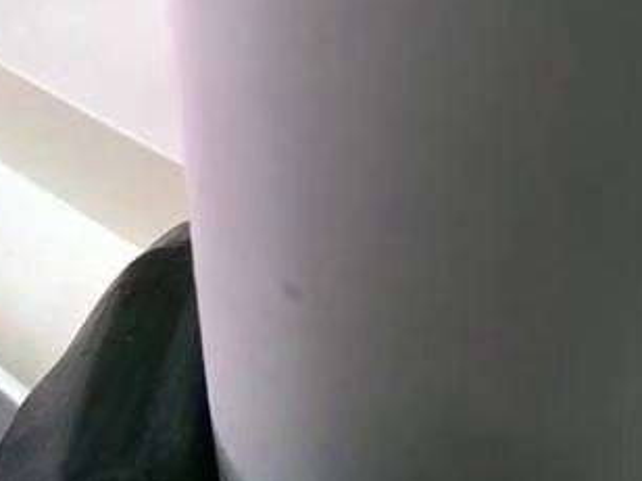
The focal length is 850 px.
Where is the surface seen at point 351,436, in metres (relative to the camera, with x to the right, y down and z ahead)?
(0.002, 0.012, 0.055)

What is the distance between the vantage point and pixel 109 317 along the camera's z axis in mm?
67

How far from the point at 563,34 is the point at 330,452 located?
30mm

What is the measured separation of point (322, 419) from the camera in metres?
0.055

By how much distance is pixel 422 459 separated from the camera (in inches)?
2.13

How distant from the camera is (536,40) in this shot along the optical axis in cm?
4.5

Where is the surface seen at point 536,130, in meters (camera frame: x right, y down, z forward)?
(0.013, -0.006, 0.048)

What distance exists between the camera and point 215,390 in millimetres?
62

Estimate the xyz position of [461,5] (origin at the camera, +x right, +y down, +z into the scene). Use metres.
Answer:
(0.008, -0.013, 0.045)

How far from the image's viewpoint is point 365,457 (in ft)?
0.181

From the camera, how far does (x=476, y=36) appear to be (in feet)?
0.150

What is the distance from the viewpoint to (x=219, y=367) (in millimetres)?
61

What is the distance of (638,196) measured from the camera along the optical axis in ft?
0.166
